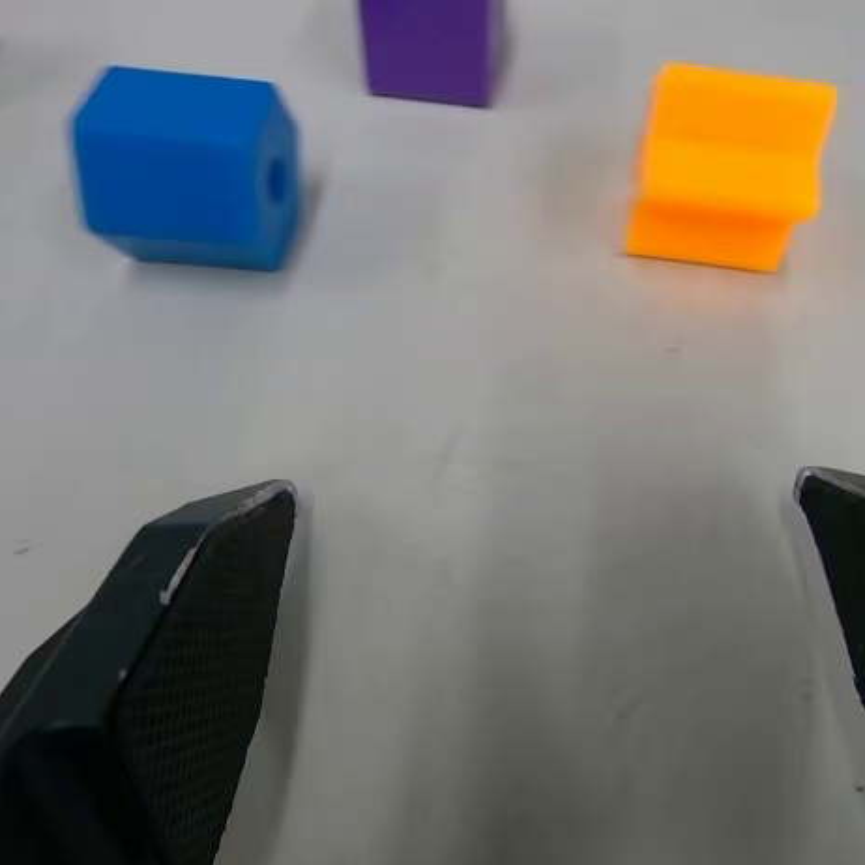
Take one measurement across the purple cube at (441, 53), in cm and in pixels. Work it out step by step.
True span: about 3.0 cm
Opposite edges: (366, 53), (500, 53)
Span in pixels = 500 - 366 = 134 px
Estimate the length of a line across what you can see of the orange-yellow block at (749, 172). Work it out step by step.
True span: about 3.1 cm
Opposite edges: (641, 155), (819, 183)
Span in pixels = sqrt((819 - 641)^2 + (183 - 155)^2) = 180 px
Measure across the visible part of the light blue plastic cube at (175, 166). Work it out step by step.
True span: about 3.7 cm
Opposite edges: (76, 159), (298, 176)
Span in pixels = sqrt((298 - 76)^2 + (176 - 159)^2) = 223 px
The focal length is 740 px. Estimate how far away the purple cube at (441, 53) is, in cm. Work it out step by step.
Depth = focal length * true span / span in pixels = 740 * 3.0 / 134 = 16.6 cm
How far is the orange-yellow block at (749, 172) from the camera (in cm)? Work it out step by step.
Depth = focal length * true span / span in pixels = 740 * 3.1 / 180 = 12.7 cm
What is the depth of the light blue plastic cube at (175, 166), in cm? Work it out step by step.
Depth = focal length * true span / span in pixels = 740 * 3.7 / 223 = 12.3 cm
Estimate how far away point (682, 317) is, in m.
0.13
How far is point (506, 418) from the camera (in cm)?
12.1
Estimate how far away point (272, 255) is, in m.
0.13
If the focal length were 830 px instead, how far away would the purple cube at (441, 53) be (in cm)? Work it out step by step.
Depth = focal length * true span / span in pixels = 830 * 3.0 / 134 = 18.6 cm
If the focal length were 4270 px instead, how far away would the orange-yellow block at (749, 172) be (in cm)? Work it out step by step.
Depth = focal length * true span / span in pixels = 4270 * 3.1 / 180 = 73.5 cm
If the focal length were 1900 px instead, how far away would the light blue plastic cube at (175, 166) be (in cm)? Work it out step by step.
Depth = focal length * true span / span in pixels = 1900 * 3.7 / 223 = 31.5 cm
